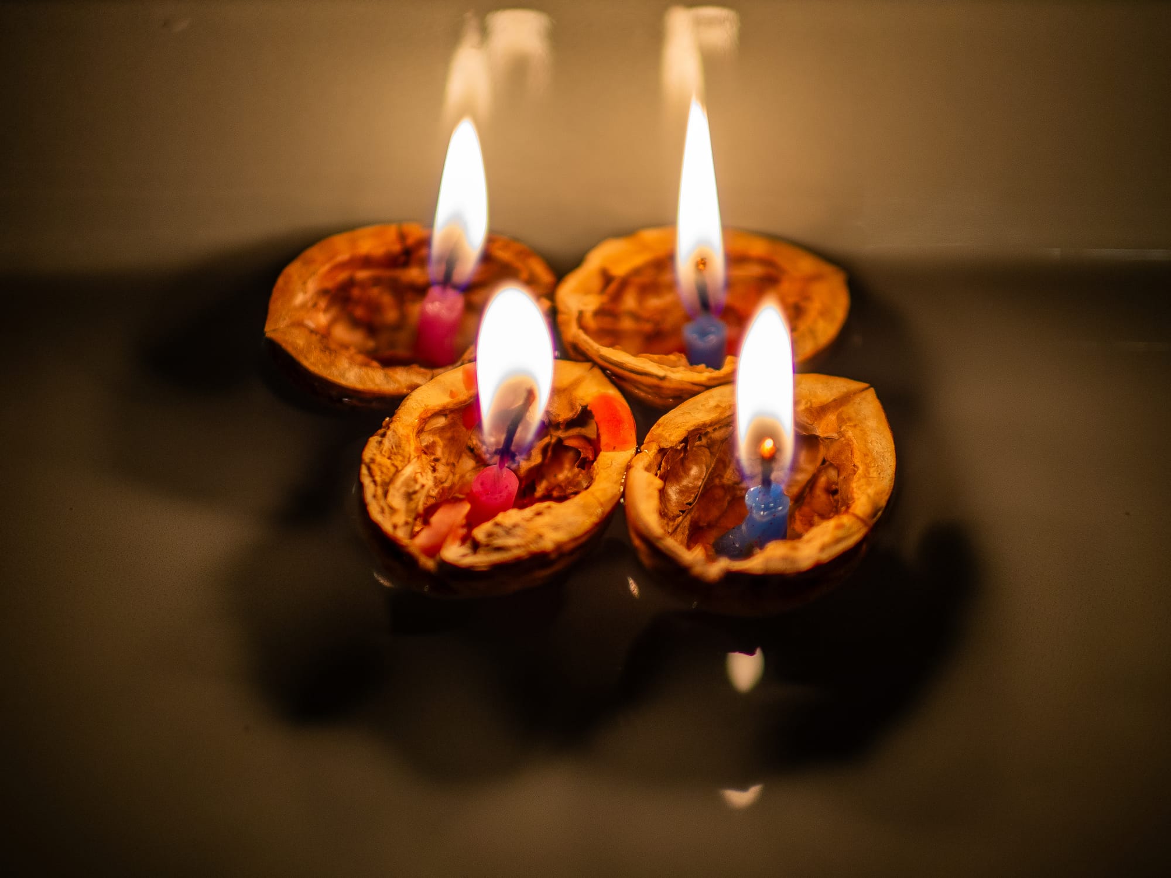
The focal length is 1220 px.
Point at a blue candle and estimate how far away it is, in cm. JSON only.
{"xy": [757, 522], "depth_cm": 13.9}
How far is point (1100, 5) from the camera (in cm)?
17.6
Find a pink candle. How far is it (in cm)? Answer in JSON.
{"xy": [438, 325], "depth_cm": 16.4}
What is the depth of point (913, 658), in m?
0.143
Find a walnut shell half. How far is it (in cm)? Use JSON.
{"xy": [654, 315], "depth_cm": 17.6}
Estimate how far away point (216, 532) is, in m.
0.152
